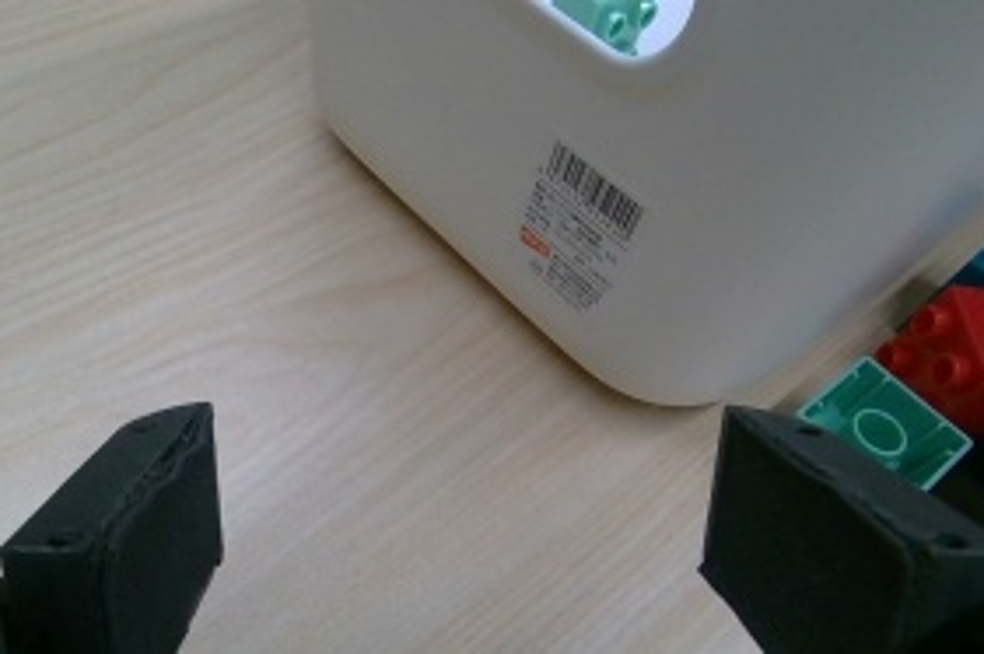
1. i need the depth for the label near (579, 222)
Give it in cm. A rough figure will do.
~16 centimetres.
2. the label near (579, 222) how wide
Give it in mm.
~24 millimetres.
